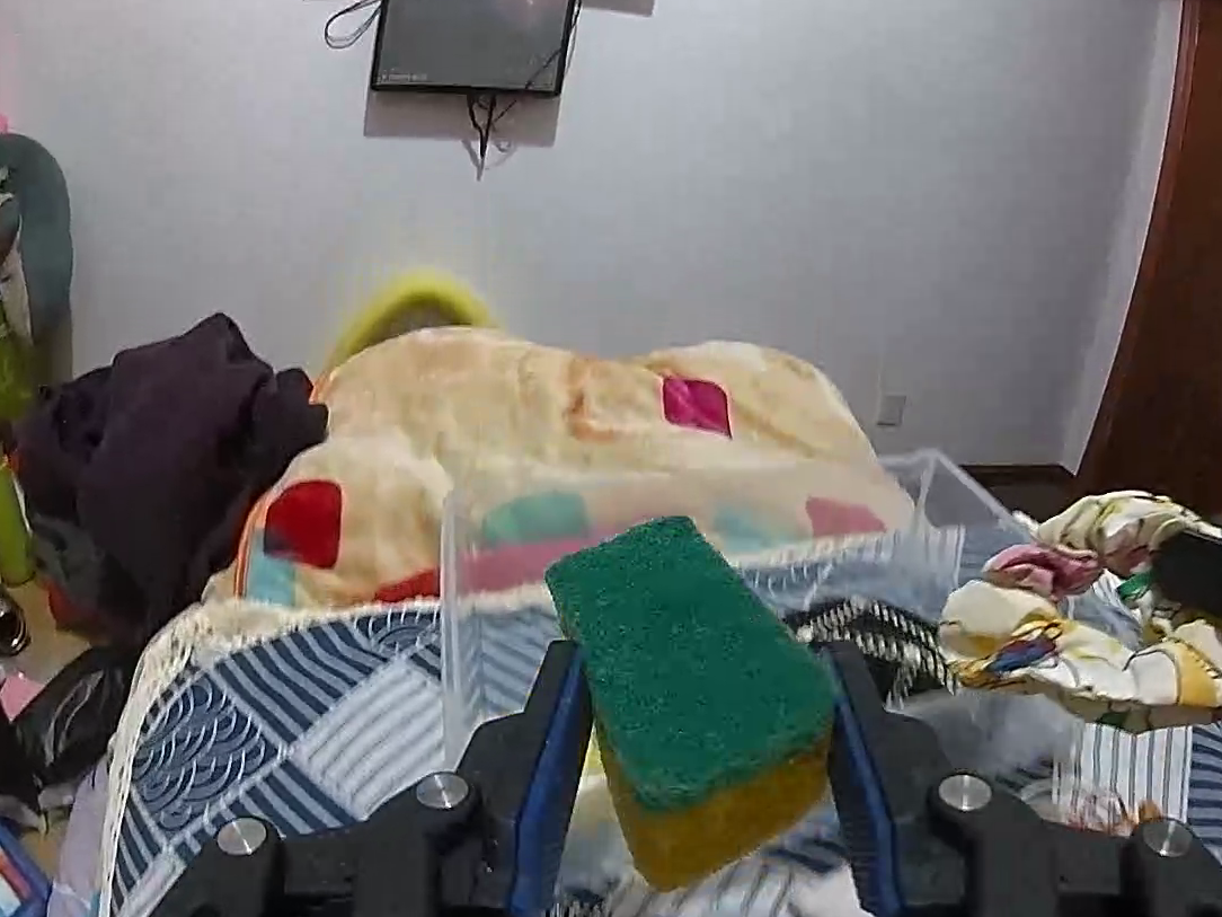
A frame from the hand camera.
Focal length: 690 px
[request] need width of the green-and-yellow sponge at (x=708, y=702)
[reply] Approx. 0.037 meters
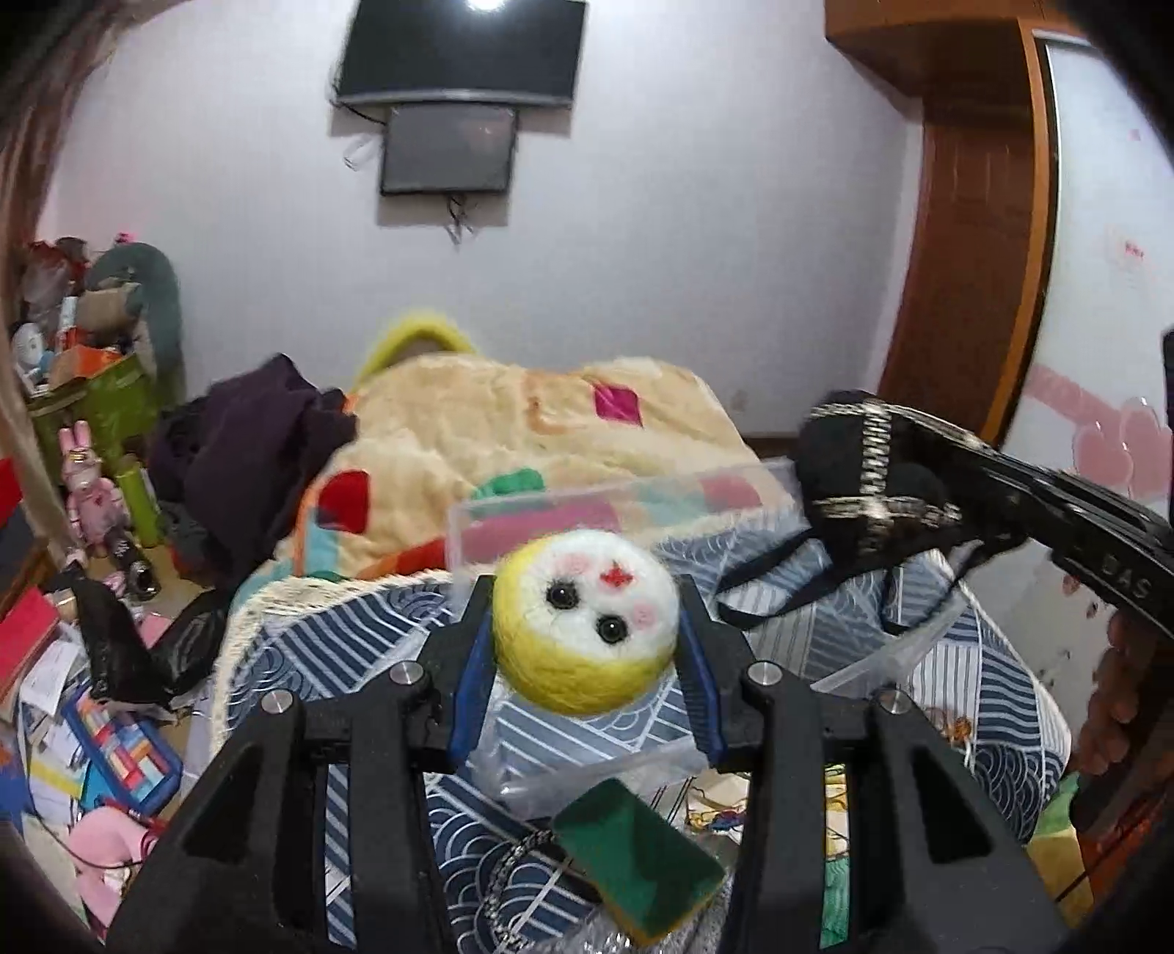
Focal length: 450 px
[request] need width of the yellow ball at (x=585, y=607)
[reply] Approx. 0.042 meters
